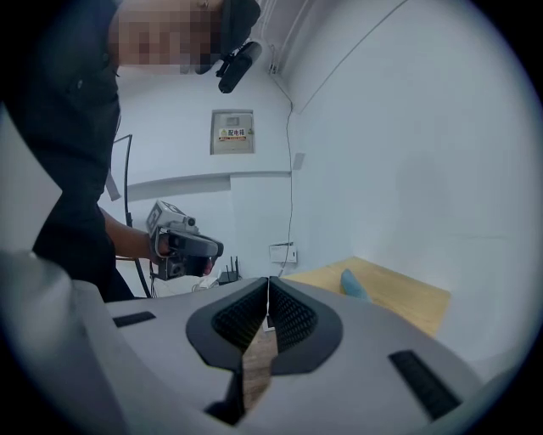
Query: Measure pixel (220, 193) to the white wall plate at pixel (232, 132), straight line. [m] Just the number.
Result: 0.70
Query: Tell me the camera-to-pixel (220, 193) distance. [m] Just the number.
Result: 1.30
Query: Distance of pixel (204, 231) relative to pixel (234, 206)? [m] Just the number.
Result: 0.43
